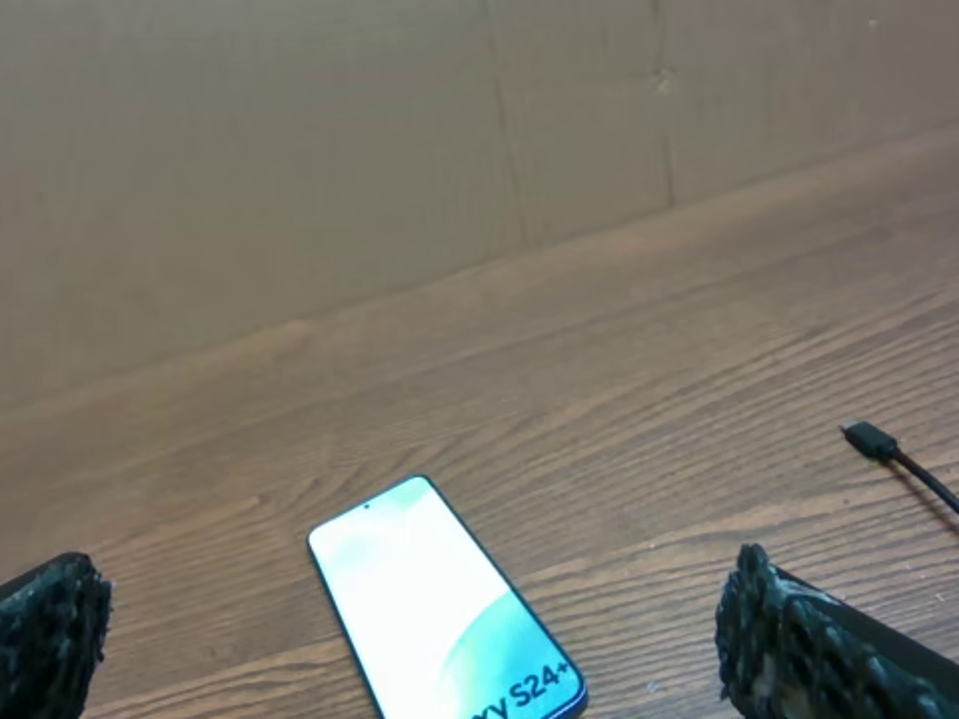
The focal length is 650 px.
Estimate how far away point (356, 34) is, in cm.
52.9
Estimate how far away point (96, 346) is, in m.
0.62
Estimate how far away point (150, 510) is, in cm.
42.5
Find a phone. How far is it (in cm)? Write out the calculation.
Pixel: (458, 656)
Edges: (361, 666), (510, 586)
Apparent size = √((510 - 361)² + (666 - 586)²) = 169 px
Physical size ≈ 7.3 cm
Depth = focal length · physical size / apparent size = 650 · 7.3 / 169 = 28.1 cm
